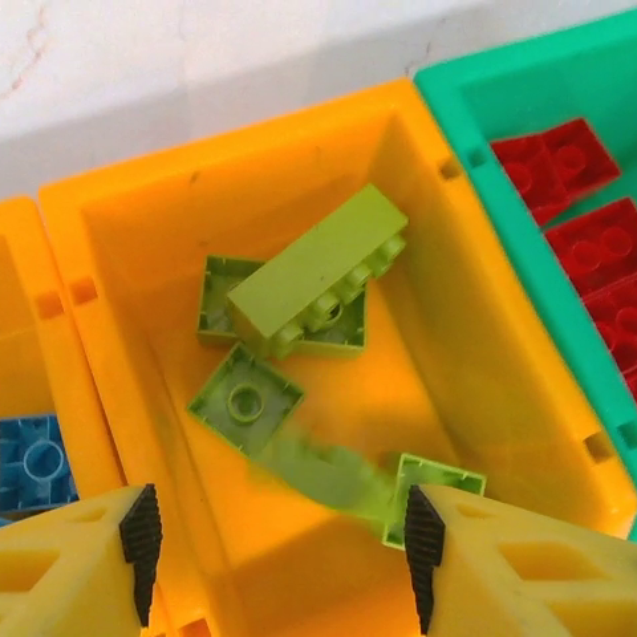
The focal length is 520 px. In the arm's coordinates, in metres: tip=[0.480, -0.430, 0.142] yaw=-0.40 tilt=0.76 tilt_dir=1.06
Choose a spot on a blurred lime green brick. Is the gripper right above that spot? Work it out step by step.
Blurred lime green brick: at (339, 478)
Where the gripper would land: (252, 496)
Offset right in the image ≈ 0.029 m
Offset up in the image ≈ 0.007 m
Image right, in the arm's axes = (cos(yaw), sin(yaw)) = (cos(-0.40), sin(-0.40)) = (0.921, -0.389)
Image up, in the arm's axes = (-sin(yaw), cos(yaw)) = (0.389, 0.921)
Move = offset right × image right + offset up × image up = 0.029 × (0.921, -0.389) + 0.007 × (0.389, 0.921) = (0.029, -0.005) m
Goal = tip + move = (0.480, -0.430) + (0.029, -0.005) = (0.509, -0.435) m
Distance to move = √(0.029² + (-0.005)²) = 0.029 m
Lined up (within 0.02 m)? 0.029 ≥ 0.02, so no
